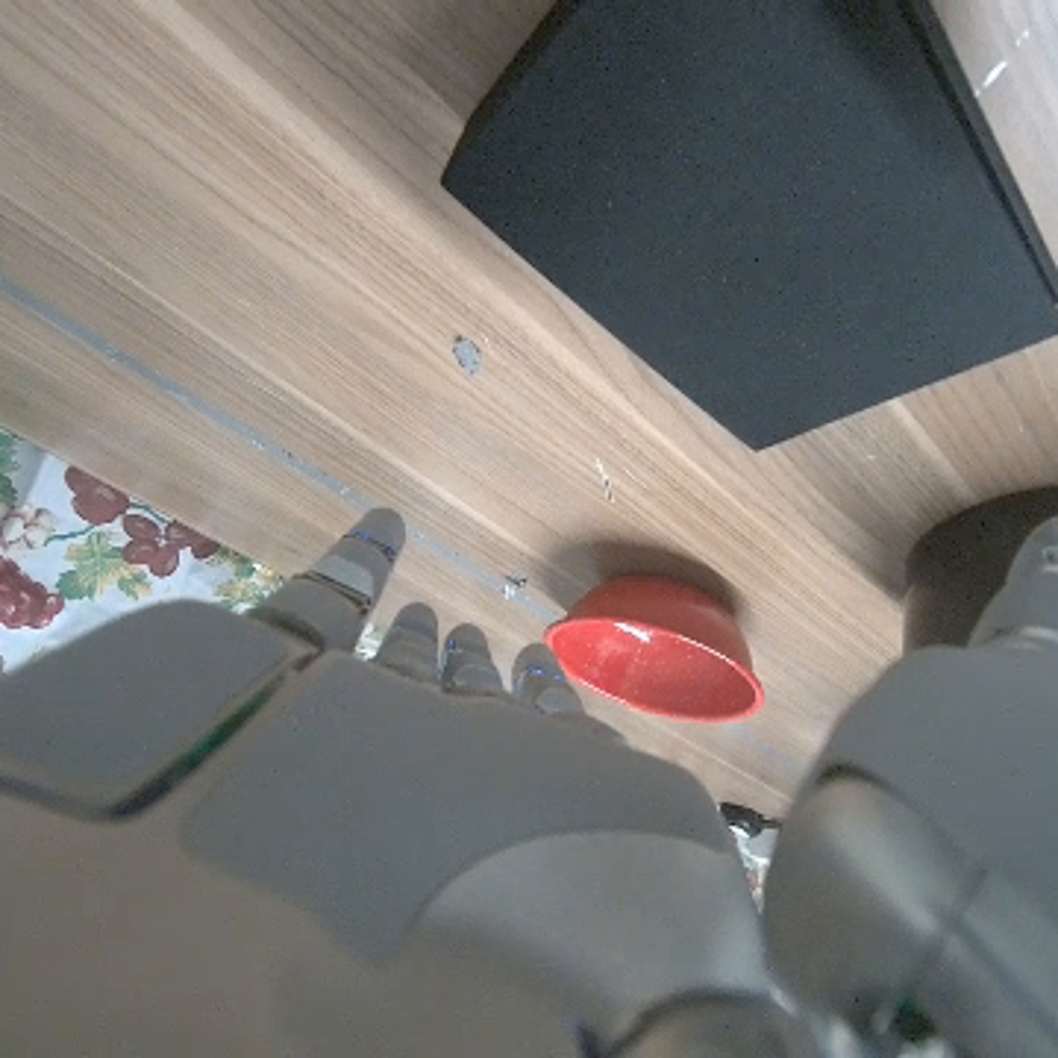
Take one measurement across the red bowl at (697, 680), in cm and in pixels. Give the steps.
Actual span ≈ 14.9 cm
Opposite edges: (574, 606), (762, 691)
Span in the image = √((762 − 574)² + (691 − 606)²) = 206 px
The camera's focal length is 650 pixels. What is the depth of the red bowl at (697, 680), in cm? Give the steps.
Depth = focal length × actual span ÷ span in the image = 650 × 14.9 ÷ 206 = 47.0 cm
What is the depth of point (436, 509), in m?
0.485
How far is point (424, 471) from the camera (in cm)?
44.2
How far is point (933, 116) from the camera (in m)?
0.173
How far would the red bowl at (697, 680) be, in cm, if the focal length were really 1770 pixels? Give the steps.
Depth = focal length × actual span ÷ span in the image = 1770 × 14.9 ÷ 206 = 128.0 cm
